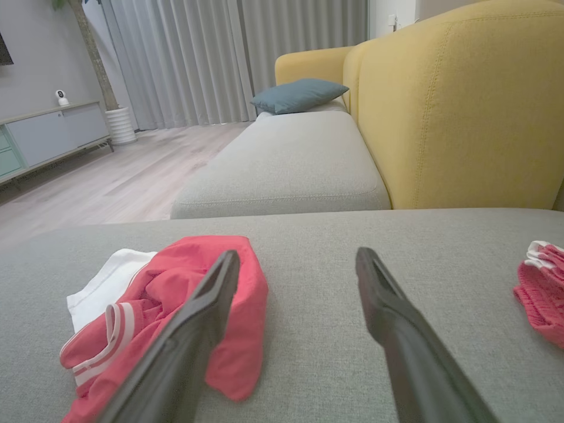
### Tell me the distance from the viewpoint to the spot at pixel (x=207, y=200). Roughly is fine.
Approximately 29 in.

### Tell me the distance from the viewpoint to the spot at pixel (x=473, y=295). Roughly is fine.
Approximately 11 in.

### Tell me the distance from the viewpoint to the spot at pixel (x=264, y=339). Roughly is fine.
Approximately 11 in.

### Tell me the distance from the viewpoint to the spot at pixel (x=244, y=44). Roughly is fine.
Approximately 139 in.

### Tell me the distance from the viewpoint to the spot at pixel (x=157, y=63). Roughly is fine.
Approximately 148 in.

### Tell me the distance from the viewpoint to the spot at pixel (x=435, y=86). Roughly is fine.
Approximately 20 in.

